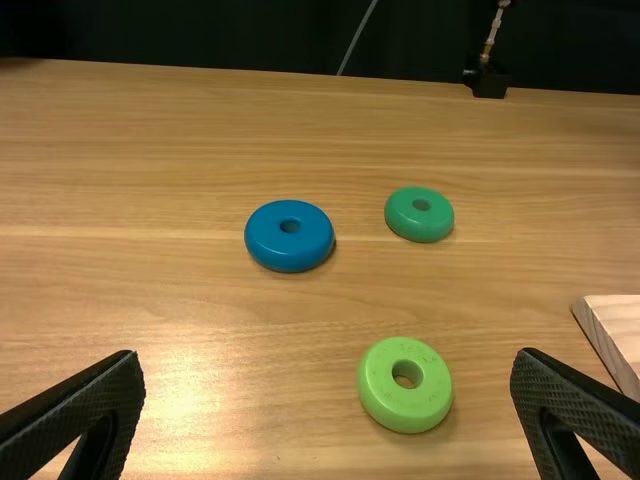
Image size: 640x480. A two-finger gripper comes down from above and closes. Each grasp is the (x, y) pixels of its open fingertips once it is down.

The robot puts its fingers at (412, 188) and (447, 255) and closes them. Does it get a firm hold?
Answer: Yes

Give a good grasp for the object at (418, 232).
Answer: [[372, 206], [464, 233]]

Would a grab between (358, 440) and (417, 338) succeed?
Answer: Yes

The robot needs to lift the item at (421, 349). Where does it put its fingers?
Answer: [[343, 357], [464, 424]]

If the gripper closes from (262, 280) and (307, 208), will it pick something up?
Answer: Yes

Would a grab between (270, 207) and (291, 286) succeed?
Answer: Yes

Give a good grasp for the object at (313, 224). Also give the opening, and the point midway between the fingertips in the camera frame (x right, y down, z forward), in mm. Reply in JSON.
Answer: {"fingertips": [[232, 239], [345, 243]], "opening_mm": 87, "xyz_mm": [-26, 3, 299]}

